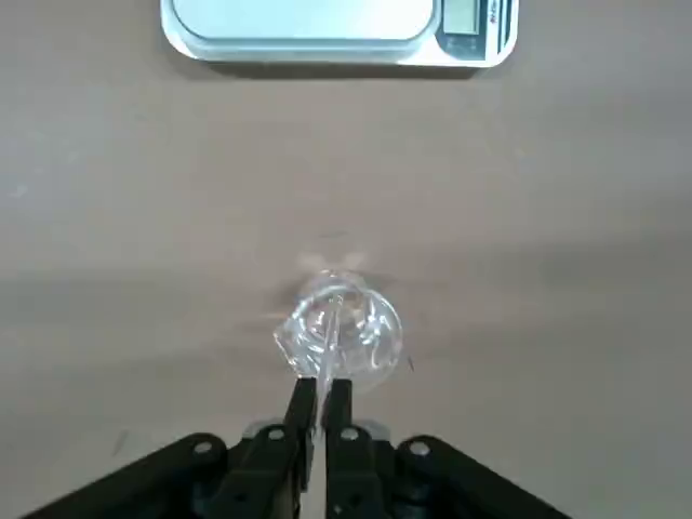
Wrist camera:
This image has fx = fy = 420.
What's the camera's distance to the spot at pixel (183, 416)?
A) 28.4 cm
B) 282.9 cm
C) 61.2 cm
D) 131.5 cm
A

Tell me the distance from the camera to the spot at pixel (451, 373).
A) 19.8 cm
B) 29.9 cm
B

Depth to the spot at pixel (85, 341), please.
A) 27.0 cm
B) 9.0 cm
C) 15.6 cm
A

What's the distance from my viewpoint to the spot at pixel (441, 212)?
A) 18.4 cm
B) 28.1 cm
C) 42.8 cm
B

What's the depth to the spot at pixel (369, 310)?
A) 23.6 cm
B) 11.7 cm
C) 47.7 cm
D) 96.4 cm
A

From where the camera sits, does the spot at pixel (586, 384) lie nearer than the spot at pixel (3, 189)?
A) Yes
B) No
B

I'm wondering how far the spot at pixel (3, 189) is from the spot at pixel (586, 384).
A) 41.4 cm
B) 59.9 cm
A

